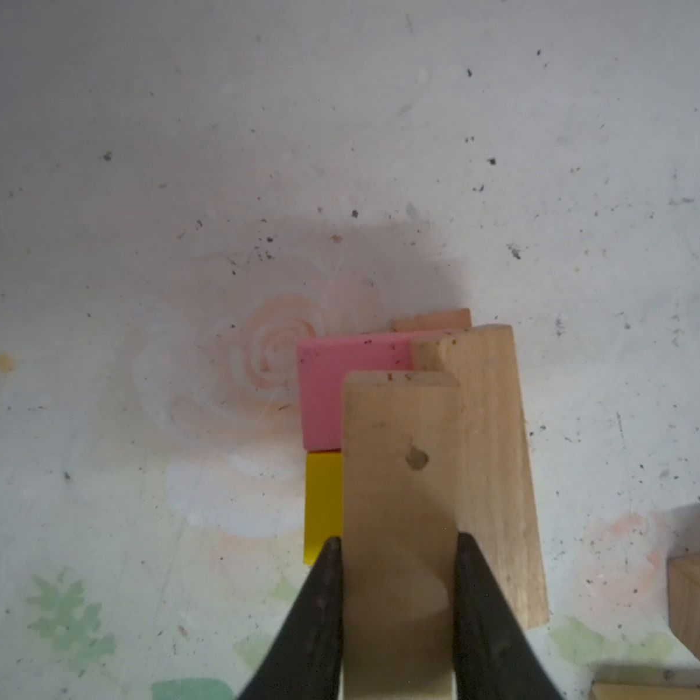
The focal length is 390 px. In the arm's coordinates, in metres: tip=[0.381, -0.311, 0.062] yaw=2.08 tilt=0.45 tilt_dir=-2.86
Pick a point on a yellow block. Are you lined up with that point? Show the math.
Yellow block: pixel (322, 503)
Spot straight below the gripper: (397, 564)
Gap right in the picture ≈ -0.019 m
Gap up in the picture ≈ 0.007 m
Picture right, in the arm's axes = (cos(yaw), sin(yaw)) = (cos(2.08), sin(2.08)) = (-0.487, 0.873)
Picture up, in the arm's axes = (-sin(yaw), cos(yaw)) = (-0.873, -0.487)
Move = gap right × picture right + gap up × picture up = -0.019 × (-0.487, 0.873) + 0.007 × (-0.873, -0.487) = (0.003, -0.020) m
Goal = tip + move = (0.381, -0.311) + (0.003, -0.020) = (0.384, -0.331) m
Length of the move = √(0.003² + (-0.020)²) = 0.02022 m
Lined up (within 0.02 m)? 0.02022 ≥ 0.02, so no
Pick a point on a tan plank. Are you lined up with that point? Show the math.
Tan plank: pixel (491, 473)
Spot straight below the gripper: (397, 564)
Gap right in the picture ≈ 0.024 m
Gap up in the picture ≈ 0.019 m
Picture right, in the arm's axes = (cos(yaw), sin(yaw)) = (cos(2.08), sin(2.08)) = (-0.487, 0.873)
Picture up, in the arm's axes = (-sin(yaw), cos(yaw)) = (-0.873, -0.487)
Move = gap right × picture right + gap up × picture up = 0.024 × (-0.487, 0.873) + 0.019 × (-0.873, -0.487) = (-0.028, 0.012) m
Goal = tip + move = (0.381, -0.311) + (-0.028, 0.012) = (0.353, -0.299) m
Length of the move = √((-0.028)² + 0.012²) = 0.030 m
Lined up (within 0.02 m)? 0.030 ≥ 0.02, so no
